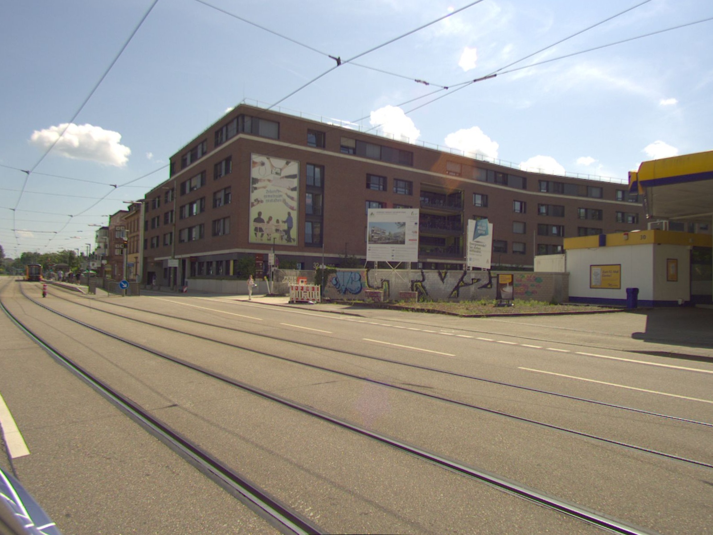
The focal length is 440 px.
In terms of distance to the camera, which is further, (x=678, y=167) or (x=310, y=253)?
(x=310, y=253)

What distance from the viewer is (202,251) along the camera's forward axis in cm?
4897

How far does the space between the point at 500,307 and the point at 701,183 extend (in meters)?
8.65

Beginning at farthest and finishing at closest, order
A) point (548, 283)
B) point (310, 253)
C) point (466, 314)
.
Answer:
point (310, 253) > point (548, 283) > point (466, 314)

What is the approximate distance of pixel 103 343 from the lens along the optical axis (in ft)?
31.3

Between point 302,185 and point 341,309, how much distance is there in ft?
82.8

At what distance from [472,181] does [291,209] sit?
26.3 meters

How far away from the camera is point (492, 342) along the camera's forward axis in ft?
37.4

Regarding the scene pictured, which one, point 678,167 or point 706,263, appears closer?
point 678,167

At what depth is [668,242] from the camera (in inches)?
808

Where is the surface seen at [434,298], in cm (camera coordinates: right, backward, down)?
(457, -2606, 175)

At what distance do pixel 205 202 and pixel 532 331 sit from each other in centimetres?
4221

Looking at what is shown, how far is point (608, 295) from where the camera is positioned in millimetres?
22425

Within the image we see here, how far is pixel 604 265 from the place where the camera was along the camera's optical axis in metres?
22.6

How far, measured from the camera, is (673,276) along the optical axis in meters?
20.7

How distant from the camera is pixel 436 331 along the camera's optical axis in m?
13.7

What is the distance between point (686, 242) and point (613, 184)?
55.8 metres

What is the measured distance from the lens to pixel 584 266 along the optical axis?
78.3ft

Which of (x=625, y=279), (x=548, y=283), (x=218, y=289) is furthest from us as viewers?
(x=218, y=289)

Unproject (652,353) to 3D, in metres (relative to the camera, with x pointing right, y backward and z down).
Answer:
(7.05, -10.50, 1.99)

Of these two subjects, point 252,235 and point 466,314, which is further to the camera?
point 252,235

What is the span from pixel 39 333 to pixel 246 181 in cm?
3261

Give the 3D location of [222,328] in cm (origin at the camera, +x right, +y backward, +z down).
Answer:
(-380, -1264, 168)
